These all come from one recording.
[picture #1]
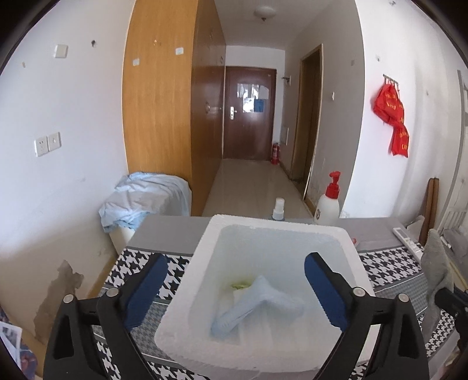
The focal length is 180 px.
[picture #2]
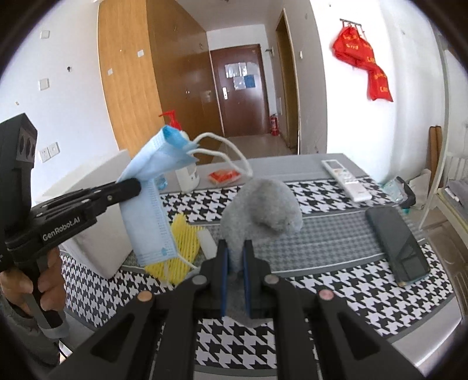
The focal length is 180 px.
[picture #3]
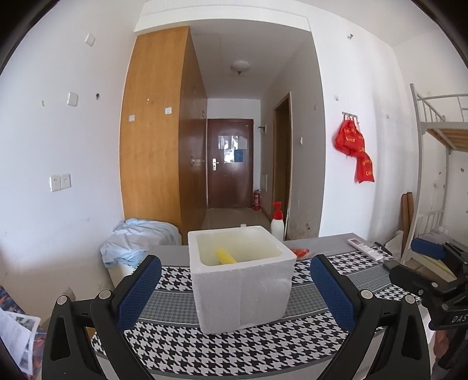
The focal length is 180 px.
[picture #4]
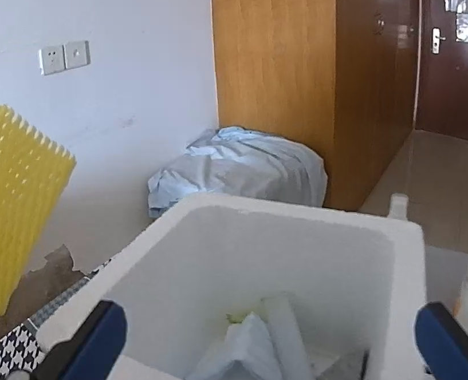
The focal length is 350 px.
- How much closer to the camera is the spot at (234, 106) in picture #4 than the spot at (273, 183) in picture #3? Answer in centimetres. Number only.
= 140.4
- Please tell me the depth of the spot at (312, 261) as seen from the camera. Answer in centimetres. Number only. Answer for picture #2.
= 21.9
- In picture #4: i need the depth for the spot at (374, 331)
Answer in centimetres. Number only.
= 20.8
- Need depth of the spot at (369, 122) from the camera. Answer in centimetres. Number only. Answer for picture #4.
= 181.2
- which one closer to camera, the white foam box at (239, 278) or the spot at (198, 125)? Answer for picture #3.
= white foam box at (239, 278)
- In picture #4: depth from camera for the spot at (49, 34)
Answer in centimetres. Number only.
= 91.3
